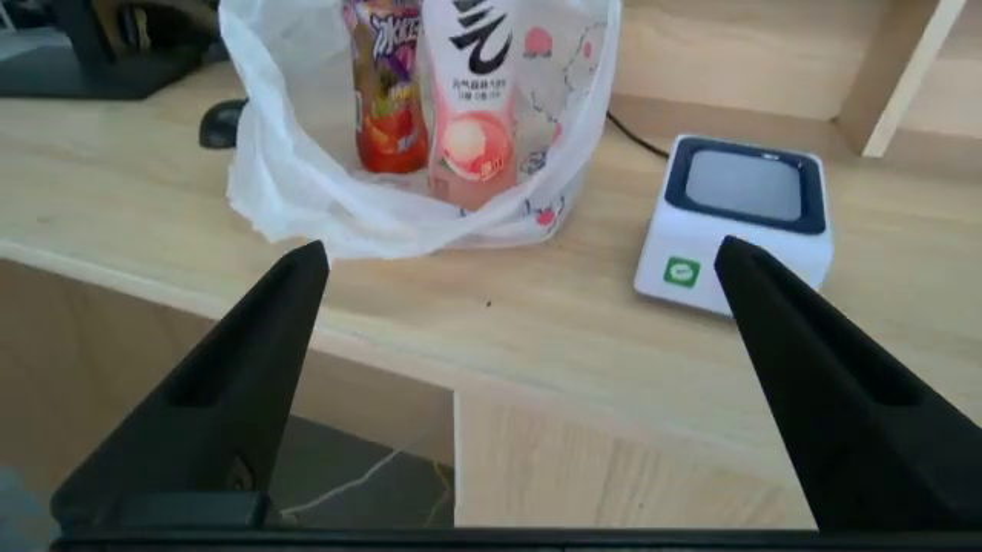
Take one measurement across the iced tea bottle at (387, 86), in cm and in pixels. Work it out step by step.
Actual size ≈ 5.1 cm
Edges: (354, 88), (416, 85)
Apparent size = sqrt((416 - 354)^2 + (88 - 85)^2) = 62 px
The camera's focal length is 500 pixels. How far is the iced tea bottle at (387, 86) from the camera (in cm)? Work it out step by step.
Distance = focal length * actual size / apparent size = 500 * 5.1 / 62 = 41.1 cm
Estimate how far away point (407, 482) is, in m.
1.19
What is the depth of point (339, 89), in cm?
49.2
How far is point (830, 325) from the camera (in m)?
0.10
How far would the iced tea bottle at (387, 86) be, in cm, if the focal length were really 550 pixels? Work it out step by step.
Distance = focal length * actual size / apparent size = 550 * 5.1 / 62 = 45.2 cm
